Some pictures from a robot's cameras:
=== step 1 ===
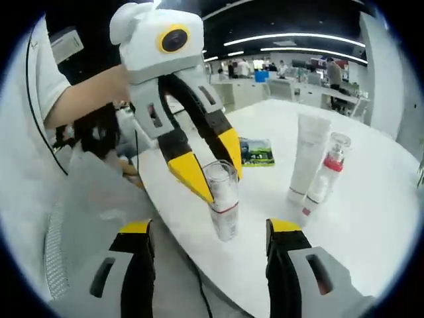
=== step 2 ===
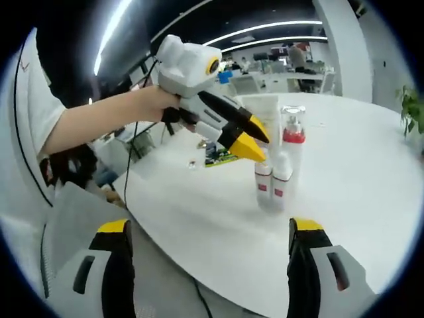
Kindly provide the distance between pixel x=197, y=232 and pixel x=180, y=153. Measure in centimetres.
approx 35.6 centimeters
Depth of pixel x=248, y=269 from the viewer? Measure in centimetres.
Looks like 15.9 centimeters.
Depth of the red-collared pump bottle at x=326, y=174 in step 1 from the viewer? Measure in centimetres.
It's roughly 16.9 centimeters from the lens.
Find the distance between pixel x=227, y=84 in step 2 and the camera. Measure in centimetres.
I'd estimate 233.6 centimeters.
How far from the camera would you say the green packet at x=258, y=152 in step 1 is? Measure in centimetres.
The green packet at x=258, y=152 in step 1 sits about 43.9 centimeters away.
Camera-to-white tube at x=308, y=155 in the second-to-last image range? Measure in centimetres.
19.6 centimeters, roughly.
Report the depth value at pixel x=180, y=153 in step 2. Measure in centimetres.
It's about 54.9 centimeters away.
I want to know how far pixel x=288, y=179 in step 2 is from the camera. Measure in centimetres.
About 18.1 centimeters from the camera.
